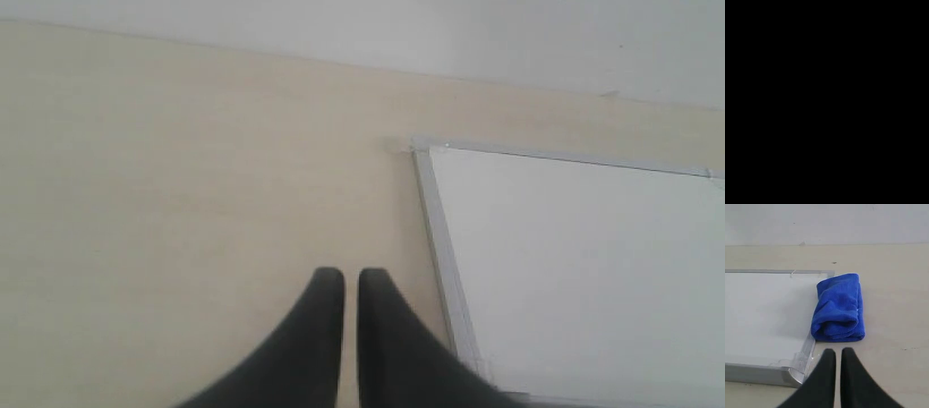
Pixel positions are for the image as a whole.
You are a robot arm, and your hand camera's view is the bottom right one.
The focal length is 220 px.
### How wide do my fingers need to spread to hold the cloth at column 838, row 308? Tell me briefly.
Close to 8.5 centimetres.

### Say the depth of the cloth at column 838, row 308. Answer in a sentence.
It's roughly 37.4 centimetres from the lens.

